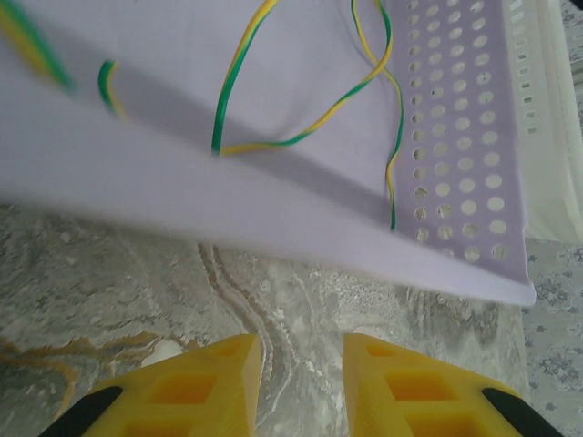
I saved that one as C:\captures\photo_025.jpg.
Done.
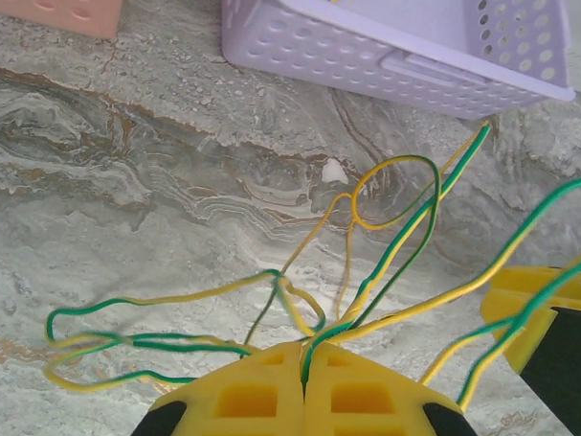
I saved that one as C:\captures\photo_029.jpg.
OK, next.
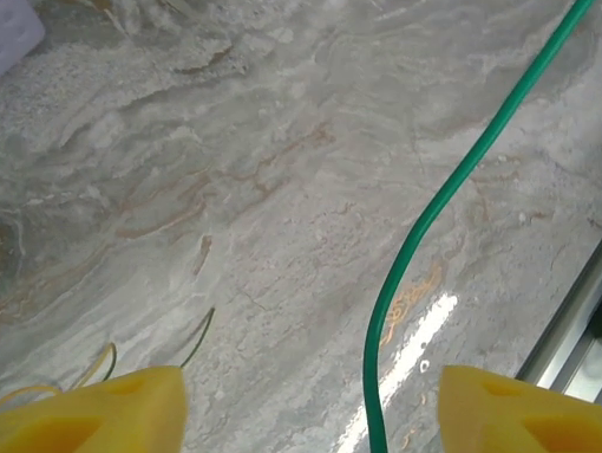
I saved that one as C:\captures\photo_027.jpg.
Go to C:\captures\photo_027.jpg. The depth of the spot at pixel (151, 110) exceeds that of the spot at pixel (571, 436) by 205 mm.
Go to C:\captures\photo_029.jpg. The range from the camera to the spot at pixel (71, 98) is 193 mm.
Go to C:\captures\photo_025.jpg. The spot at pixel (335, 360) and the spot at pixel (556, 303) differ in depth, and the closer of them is the spot at pixel (335, 360).
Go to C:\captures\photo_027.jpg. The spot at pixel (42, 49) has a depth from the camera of 271 mm.
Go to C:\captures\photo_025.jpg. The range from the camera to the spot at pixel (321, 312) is 186 mm.
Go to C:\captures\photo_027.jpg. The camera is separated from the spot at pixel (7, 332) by 248 mm.
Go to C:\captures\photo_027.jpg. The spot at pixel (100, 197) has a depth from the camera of 265 mm.
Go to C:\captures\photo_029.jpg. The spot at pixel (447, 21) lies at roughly 339 mm from the camera.
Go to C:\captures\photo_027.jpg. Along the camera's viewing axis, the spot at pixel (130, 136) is 272 mm out.
